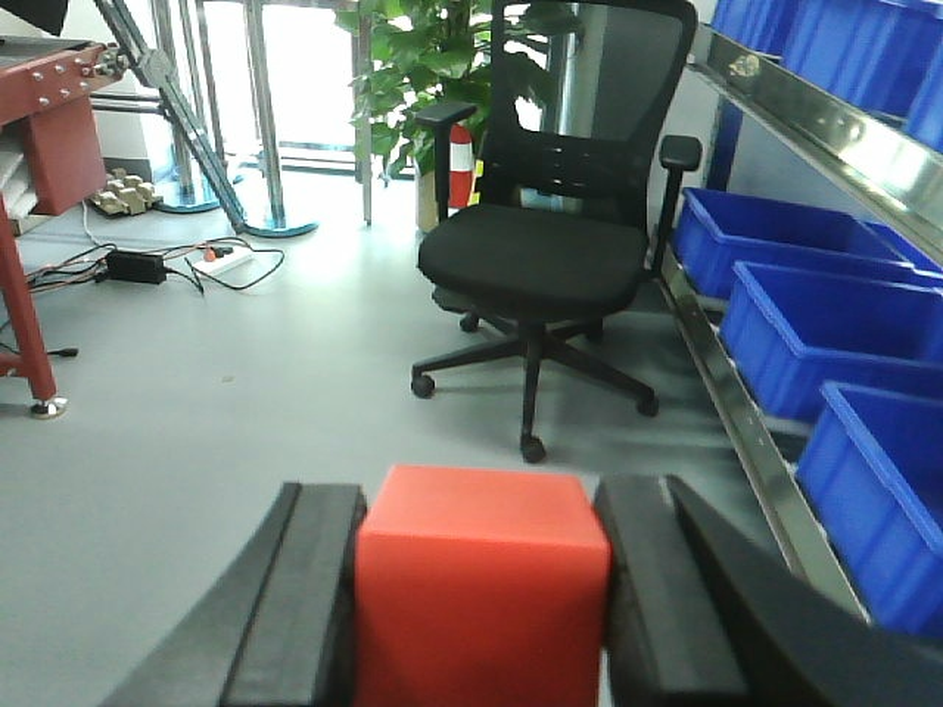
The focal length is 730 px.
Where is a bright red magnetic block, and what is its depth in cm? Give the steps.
Location: (482, 570)
Edge pixels: (355, 586), (606, 586)
Size in the image = 606 − 355 = 251 px
Physical size ≈ 3.1 cm
Distance = focal length × physical size ÷ size in the image = 730 × 3.1 ÷ 251 = 9.0 cm
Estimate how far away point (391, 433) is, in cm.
173.2
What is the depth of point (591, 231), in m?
1.732
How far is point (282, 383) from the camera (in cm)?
189.2
